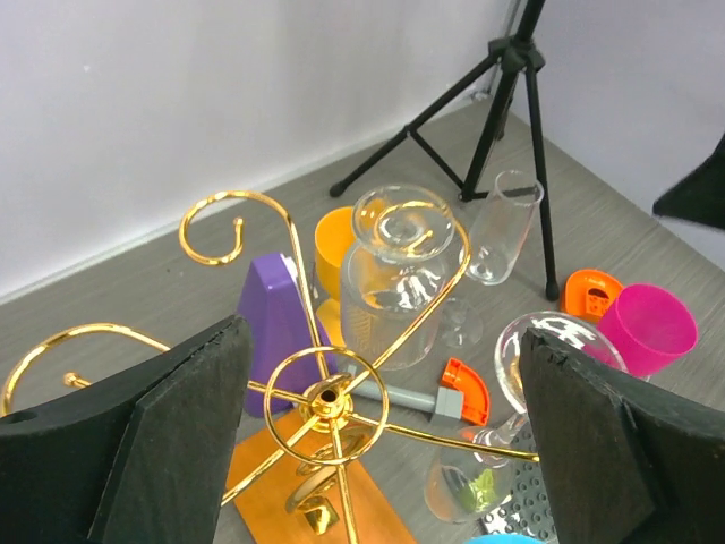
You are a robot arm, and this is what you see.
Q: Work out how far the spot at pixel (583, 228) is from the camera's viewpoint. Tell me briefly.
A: 76.7 centimeters, roughly.
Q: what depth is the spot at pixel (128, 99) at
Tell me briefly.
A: 55.3 centimeters.
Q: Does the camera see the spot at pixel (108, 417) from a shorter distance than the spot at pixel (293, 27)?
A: Yes
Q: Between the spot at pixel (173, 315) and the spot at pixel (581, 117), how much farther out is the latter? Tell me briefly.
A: The gap is 25.4 centimeters.
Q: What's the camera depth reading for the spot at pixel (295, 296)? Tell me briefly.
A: Maybe 42.5 centimeters.
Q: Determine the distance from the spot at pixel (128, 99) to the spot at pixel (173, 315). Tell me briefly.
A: About 25.1 centimeters.
